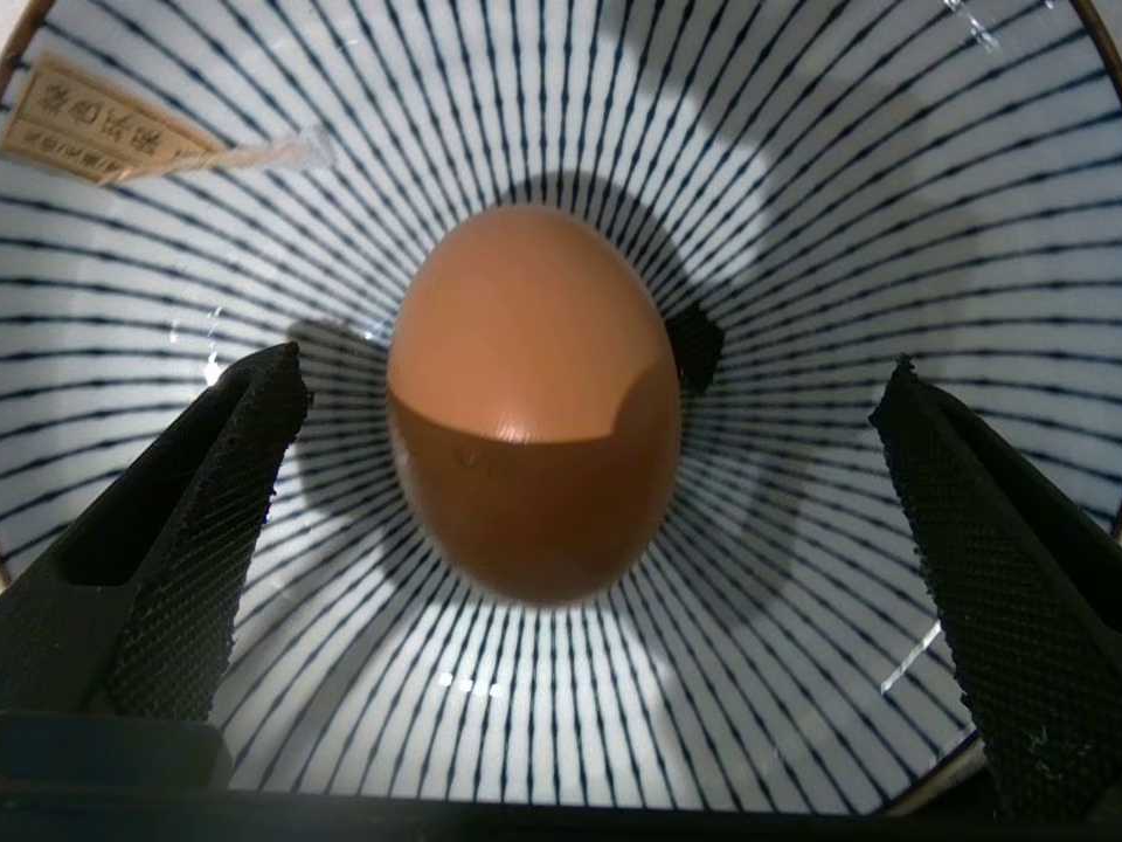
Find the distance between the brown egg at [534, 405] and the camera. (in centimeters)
9.3
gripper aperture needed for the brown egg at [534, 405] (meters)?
0.040
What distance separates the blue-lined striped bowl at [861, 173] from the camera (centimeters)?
11.8
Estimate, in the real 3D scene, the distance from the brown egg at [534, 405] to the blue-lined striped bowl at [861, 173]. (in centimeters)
6.8
